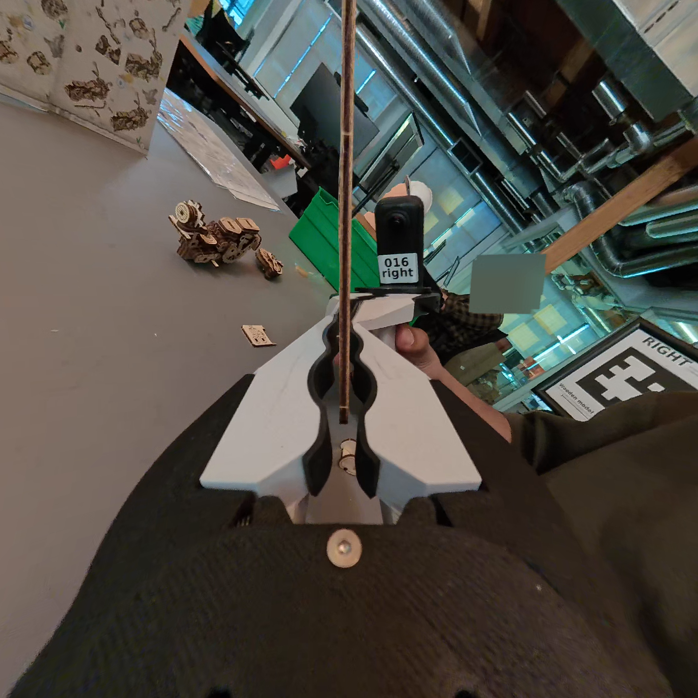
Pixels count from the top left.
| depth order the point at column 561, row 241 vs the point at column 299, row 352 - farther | The point at column 561, row 241 |
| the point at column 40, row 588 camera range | 0.09 m |
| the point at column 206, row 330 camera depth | 0.22 m |
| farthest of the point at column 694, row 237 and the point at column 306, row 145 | The point at column 306, row 145 |
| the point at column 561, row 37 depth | 2.80 m |
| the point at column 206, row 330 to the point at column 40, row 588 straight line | 0.16 m |
